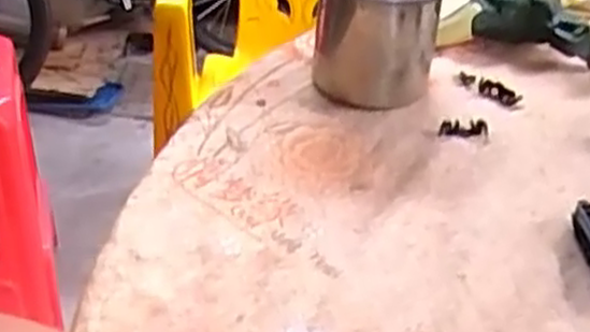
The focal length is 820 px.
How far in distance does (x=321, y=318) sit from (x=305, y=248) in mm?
56

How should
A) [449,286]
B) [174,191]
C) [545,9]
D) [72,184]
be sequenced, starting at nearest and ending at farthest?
1. [449,286]
2. [174,191]
3. [545,9]
4. [72,184]

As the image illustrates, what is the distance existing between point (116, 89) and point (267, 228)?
1.57m

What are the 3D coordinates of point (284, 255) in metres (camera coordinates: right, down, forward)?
(-0.006, 0.050, 0.467)

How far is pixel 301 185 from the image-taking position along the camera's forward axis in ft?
1.72

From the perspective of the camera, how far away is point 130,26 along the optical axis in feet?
7.23

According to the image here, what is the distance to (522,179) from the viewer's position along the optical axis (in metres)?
0.55

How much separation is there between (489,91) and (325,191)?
7.54 inches

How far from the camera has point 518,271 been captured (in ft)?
1.54

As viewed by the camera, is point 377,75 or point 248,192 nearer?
point 248,192

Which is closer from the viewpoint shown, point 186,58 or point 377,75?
point 377,75

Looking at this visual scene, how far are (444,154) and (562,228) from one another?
0.318ft

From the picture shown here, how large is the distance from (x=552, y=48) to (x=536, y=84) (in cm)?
4.8

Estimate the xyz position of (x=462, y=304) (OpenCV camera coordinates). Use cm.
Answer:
(9.0, 7.4, 44.7)

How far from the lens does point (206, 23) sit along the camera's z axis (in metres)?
2.22

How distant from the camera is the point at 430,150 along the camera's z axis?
22.41 inches

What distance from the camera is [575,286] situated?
1.527 ft

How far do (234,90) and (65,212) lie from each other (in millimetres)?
1191

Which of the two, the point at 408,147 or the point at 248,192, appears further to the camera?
the point at 408,147

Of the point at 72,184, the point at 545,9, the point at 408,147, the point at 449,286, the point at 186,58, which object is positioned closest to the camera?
the point at 449,286

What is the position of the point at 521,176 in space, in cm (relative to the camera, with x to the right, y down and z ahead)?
(15.1, 0.7, 55.2)

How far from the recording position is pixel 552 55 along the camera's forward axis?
0.69 meters

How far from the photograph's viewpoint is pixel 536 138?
1.938 feet
